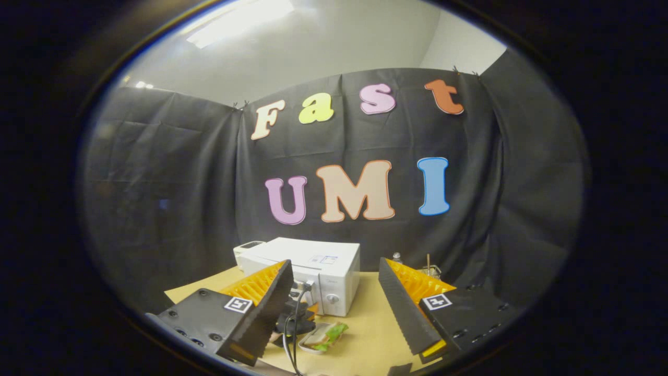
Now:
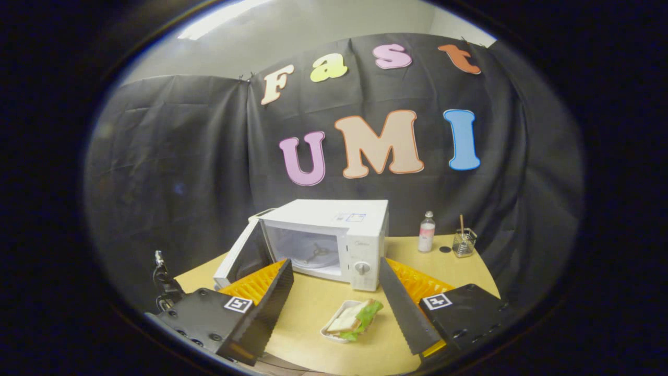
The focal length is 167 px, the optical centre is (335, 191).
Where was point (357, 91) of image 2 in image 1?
[340, 138]
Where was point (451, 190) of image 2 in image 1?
[420, 233]
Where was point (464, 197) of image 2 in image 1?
[432, 238]
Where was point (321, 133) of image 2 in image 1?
[304, 179]
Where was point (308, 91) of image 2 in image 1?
[295, 132]
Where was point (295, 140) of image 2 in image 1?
[280, 181]
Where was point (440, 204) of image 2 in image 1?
[408, 245]
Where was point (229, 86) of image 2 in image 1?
[223, 114]
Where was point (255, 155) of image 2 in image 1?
[242, 189]
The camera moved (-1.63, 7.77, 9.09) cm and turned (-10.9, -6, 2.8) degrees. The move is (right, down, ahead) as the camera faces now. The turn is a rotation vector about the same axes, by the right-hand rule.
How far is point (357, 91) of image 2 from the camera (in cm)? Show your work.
In image 1: (340, 138)
Lens distortion: too large to triangulate
Estimated depth ≈ 66.5 cm
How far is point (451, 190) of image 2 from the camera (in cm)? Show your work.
In image 1: (420, 233)
Lens distortion: too large to triangulate
Estimated depth ≈ 60.9 cm
